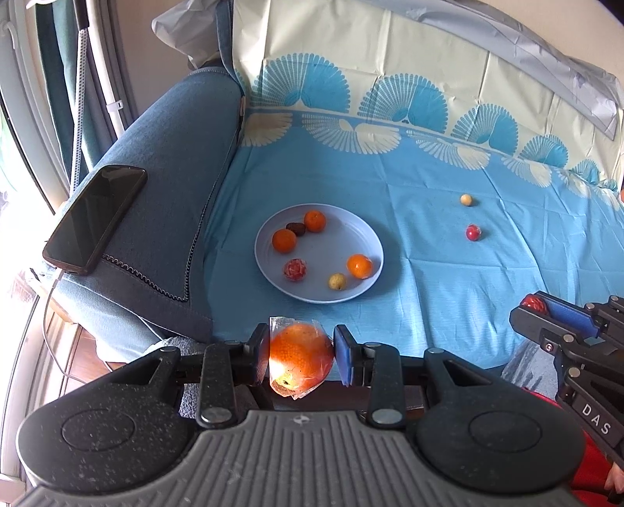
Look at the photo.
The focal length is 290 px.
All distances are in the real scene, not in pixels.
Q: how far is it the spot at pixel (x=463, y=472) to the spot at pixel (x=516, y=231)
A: 68.9 centimeters
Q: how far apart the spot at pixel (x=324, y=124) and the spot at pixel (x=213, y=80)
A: 31.8 centimeters
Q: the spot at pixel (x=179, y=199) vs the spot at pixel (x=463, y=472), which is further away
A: the spot at pixel (x=179, y=199)
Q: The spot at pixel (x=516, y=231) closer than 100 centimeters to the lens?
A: yes
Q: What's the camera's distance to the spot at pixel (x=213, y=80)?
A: 58.8 centimeters
